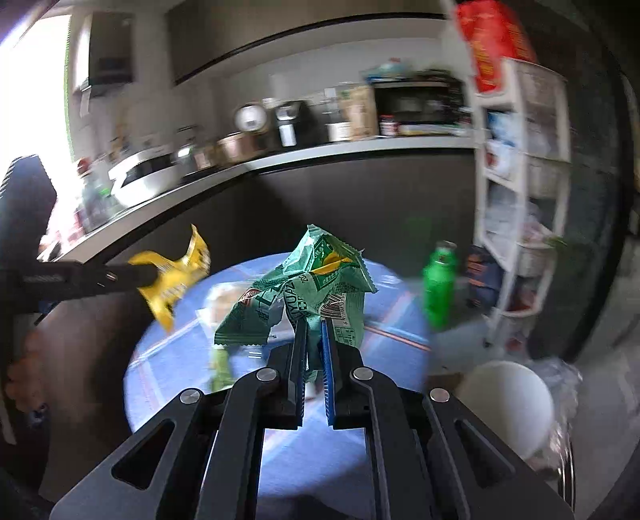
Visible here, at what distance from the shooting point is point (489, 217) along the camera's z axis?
2.713ft

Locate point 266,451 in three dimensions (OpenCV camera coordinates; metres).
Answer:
(-0.055, 0.210, 0.223)

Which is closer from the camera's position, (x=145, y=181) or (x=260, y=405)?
(x=260, y=405)

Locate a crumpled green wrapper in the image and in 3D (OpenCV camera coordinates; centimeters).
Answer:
[312,288], at (-0.1, 1.1, 13.4)

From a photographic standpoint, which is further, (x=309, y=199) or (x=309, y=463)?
(x=309, y=199)

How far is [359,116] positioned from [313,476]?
1.337 metres

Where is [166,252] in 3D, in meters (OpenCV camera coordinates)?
(-0.489, -0.055, 0.712)

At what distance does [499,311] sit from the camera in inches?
28.67

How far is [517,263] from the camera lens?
2.004ft

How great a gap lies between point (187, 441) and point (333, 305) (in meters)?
0.103

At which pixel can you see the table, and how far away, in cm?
[168,384], 32.4 cm

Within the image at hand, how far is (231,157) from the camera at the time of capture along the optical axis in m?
1.236

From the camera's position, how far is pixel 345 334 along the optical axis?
0.133m

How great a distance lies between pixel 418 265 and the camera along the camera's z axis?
1.257 metres

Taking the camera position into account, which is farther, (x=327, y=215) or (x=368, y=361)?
(x=327, y=215)

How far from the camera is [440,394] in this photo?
0.210ft

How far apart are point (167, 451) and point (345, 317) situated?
11.3 centimetres

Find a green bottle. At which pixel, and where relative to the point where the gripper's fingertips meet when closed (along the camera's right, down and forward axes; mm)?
(440, 288), offset (503, 41, 755)

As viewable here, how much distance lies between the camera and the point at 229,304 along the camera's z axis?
0.351m

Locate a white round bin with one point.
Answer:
(508, 404)

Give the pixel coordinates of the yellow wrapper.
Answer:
(175, 280)

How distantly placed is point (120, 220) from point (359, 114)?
3.740 ft
